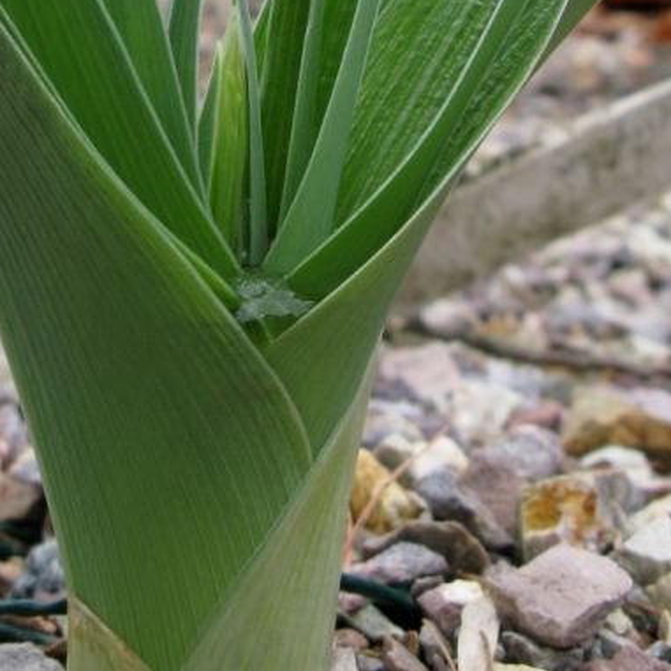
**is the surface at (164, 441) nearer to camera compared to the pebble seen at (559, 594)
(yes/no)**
Yes.

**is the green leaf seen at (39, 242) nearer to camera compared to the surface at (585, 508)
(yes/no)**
Yes.

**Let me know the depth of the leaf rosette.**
~28.8 cm.

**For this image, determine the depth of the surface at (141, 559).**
~29.7 cm.

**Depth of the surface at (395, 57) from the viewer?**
~31.5 cm.

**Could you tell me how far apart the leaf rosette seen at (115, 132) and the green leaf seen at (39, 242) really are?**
~1.7 cm.

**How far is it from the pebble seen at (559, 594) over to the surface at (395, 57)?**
~9.2 cm.

